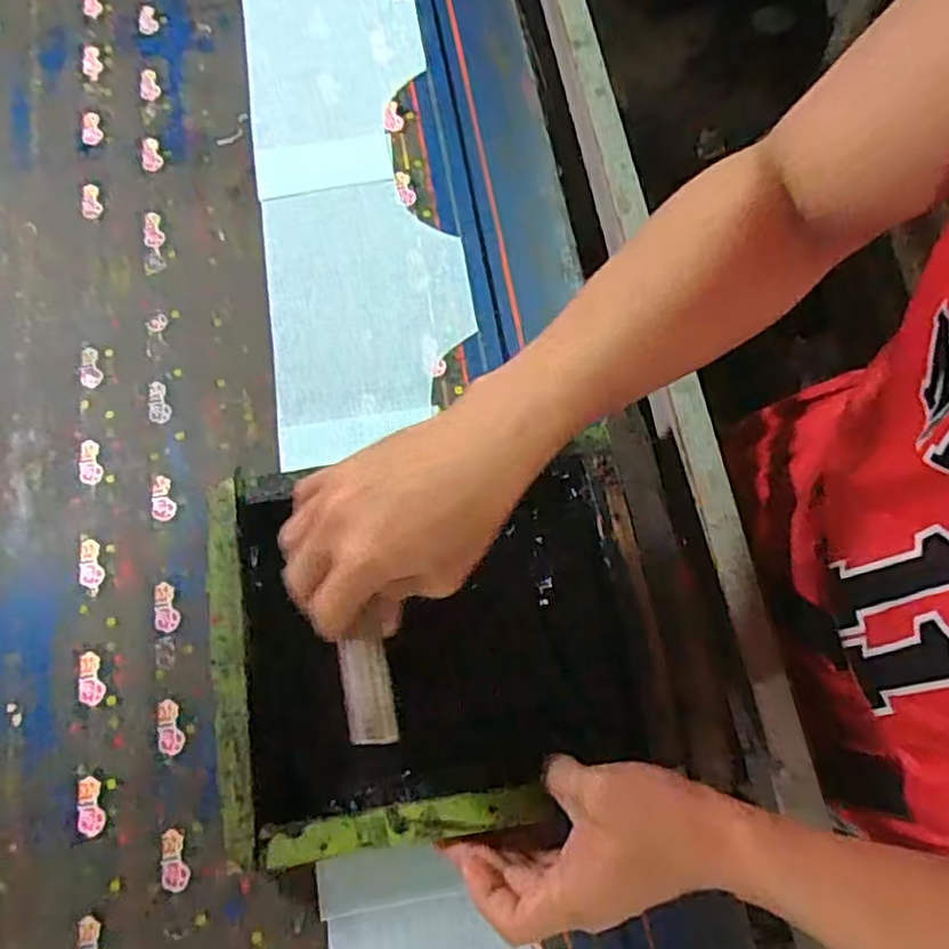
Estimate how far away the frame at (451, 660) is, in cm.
45.6
